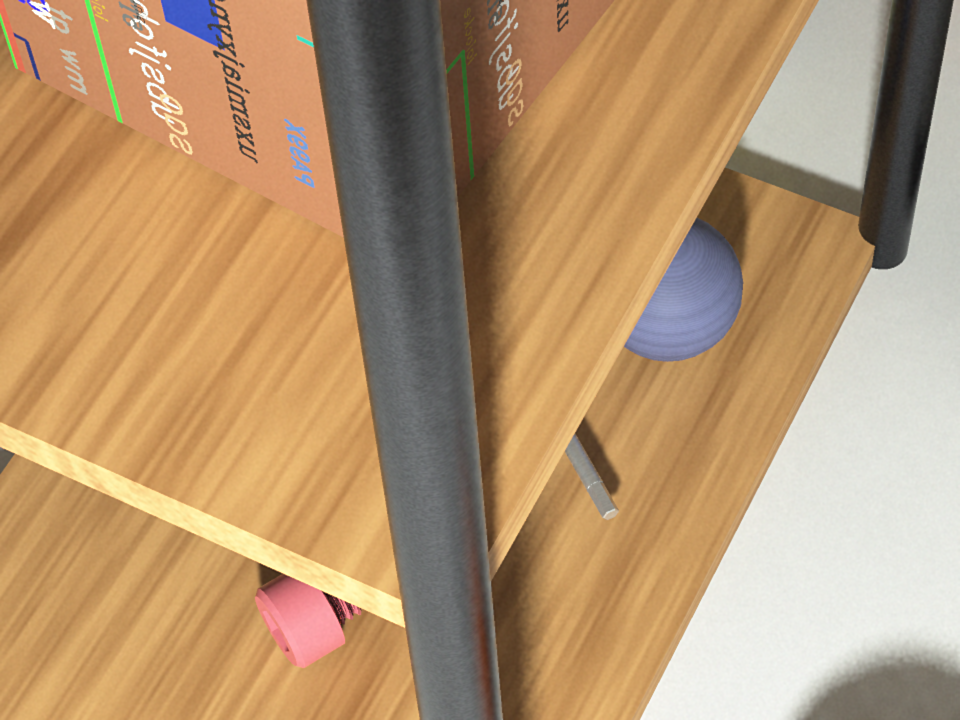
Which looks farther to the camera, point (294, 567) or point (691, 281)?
point (691, 281)

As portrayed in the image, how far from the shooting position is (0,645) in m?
0.66

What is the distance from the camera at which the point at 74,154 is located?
1.610ft

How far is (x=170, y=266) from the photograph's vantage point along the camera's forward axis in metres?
0.47

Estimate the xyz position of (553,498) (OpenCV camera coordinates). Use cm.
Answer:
(2.1, 3.9, 67.7)

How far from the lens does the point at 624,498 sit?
2.219 feet

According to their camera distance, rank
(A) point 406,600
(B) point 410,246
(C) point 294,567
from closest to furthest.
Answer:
1. (B) point 410,246
2. (A) point 406,600
3. (C) point 294,567

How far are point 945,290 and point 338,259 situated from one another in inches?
11.85

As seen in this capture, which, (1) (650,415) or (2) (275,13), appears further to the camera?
(1) (650,415)

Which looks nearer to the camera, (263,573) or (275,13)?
(275,13)

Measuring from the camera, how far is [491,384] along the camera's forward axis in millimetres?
456

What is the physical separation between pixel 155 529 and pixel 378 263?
369 mm

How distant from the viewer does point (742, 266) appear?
0.72m

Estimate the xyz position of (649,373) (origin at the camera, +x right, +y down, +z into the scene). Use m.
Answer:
(0.049, 0.004, 0.699)

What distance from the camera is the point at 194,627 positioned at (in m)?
0.66

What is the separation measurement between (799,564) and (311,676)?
141 millimetres

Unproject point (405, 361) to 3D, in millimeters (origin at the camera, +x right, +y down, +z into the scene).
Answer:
(-11, 0, 342)

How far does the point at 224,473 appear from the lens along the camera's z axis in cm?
44.8

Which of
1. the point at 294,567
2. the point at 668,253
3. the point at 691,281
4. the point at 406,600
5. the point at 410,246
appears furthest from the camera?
the point at 691,281

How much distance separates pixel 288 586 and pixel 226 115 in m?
0.20

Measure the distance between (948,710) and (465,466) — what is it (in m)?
0.32

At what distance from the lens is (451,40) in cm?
44.2

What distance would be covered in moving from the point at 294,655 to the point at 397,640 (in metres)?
0.03
